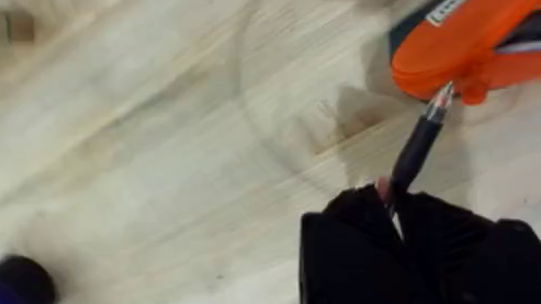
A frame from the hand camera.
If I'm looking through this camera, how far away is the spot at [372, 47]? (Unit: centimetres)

36.7 cm

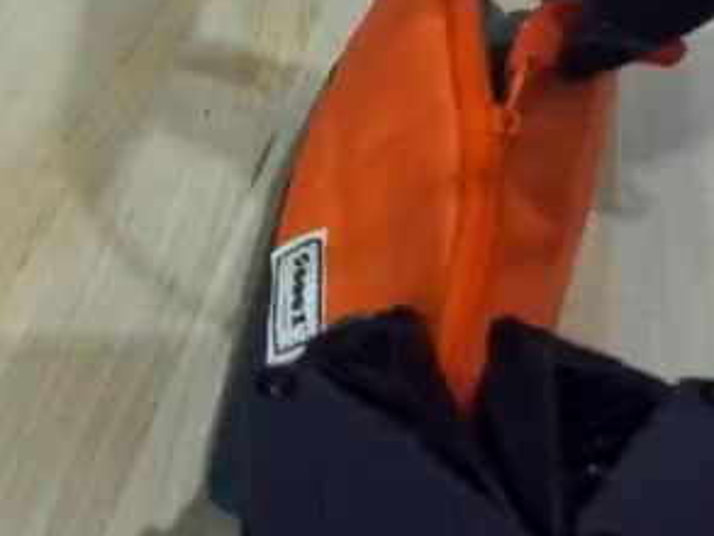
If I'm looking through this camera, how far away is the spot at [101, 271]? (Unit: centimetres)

27.7 cm

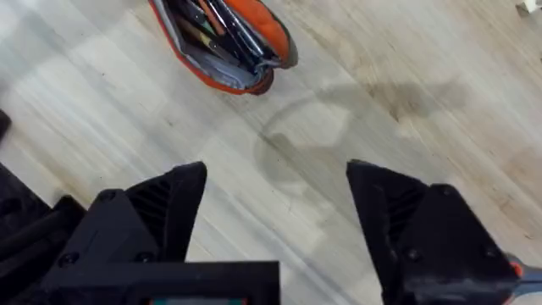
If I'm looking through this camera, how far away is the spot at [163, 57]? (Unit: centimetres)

41.0 cm

